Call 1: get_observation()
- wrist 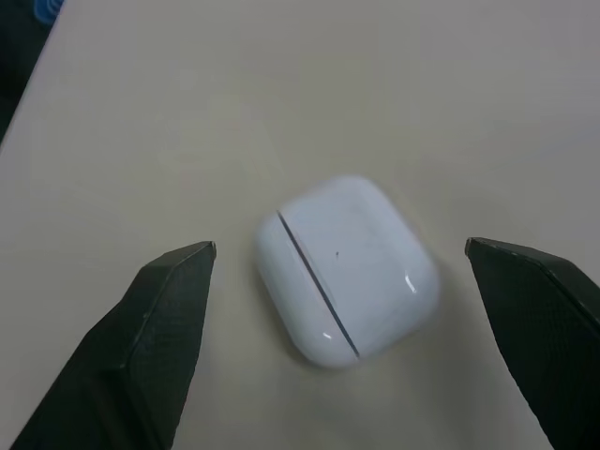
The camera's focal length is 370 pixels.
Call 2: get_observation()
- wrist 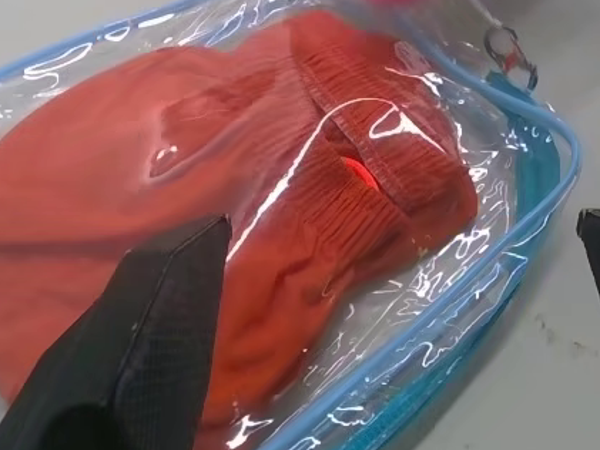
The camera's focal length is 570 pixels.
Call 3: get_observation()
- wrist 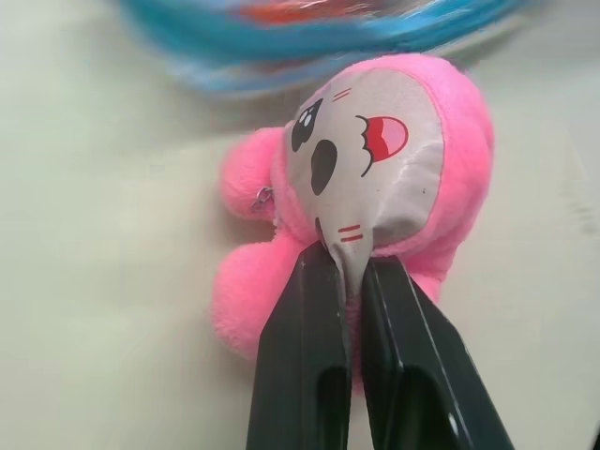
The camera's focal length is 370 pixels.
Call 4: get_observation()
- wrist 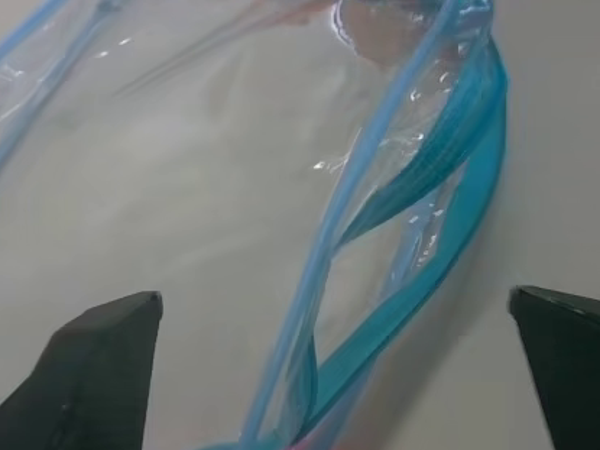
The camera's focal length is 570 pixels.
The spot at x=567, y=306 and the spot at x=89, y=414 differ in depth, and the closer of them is the spot at x=89, y=414.
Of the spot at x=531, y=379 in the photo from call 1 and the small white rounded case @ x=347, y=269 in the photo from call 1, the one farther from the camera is the small white rounded case @ x=347, y=269 in the photo from call 1.
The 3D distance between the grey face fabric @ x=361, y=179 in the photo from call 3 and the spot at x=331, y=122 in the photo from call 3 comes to 2.2cm.
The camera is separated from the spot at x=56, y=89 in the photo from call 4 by 27.4cm.
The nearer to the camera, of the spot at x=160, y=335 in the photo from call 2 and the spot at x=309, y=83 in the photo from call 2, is the spot at x=160, y=335 in the photo from call 2.
